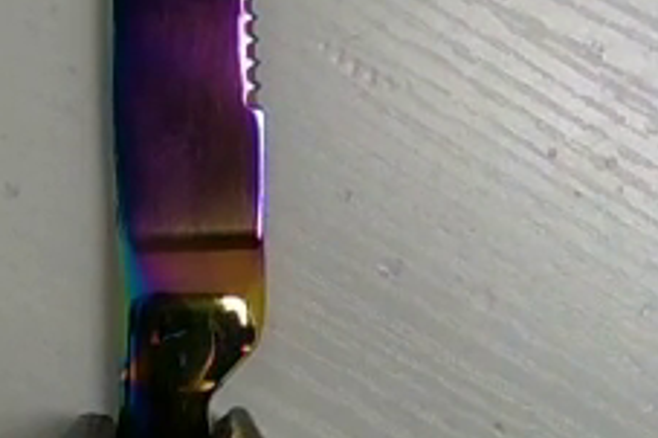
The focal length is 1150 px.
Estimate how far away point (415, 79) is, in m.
0.148
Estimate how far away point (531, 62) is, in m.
0.147
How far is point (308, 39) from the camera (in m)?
0.147
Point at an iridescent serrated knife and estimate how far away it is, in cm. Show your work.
Position in the image: (189, 126)
Opposite edges: (127, 287), (260, 287)
Size in the image = 260 − 127 = 133 px
True size ≈ 1.6 cm
Depth = focal length × true size / size in the image = 1150 × 1.6 / 133 = 13.8 cm
